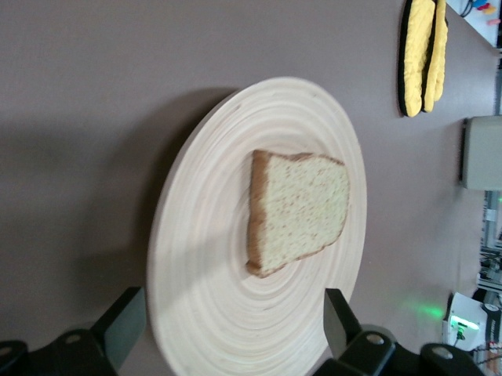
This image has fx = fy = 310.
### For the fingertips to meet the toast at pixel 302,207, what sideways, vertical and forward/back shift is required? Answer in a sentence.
The end effector reaches the toast at pixel 302,207 with its fingertips after moving 6.0 centimetres to the right, 3.2 centimetres up and 14.8 centimetres forward.

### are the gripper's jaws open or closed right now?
open

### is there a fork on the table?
no, no fork in view

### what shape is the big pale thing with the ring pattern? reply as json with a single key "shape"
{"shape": "round"}

